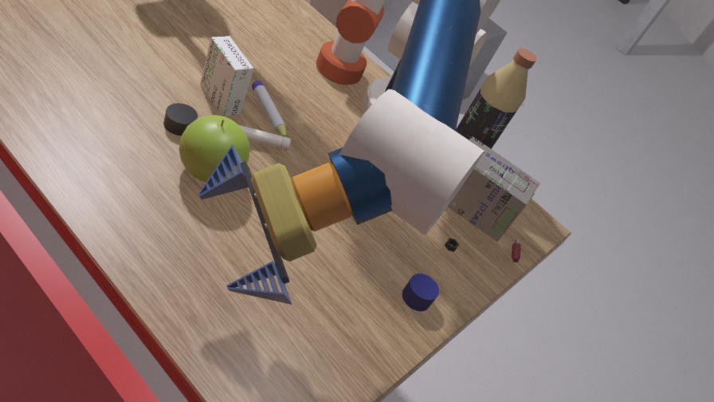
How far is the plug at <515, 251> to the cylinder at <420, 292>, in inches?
The distance separating the plug at <515, 251> and the cylinder at <420, 292> is roughly 8.0 inches.
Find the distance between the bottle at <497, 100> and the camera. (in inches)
The distance from the camera to the bottle at <497, 100> is 36.7 inches.
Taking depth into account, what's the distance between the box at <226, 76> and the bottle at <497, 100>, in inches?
The estimated distance from the bottle at <497, 100> to the box at <226, 76> is 15.1 inches.
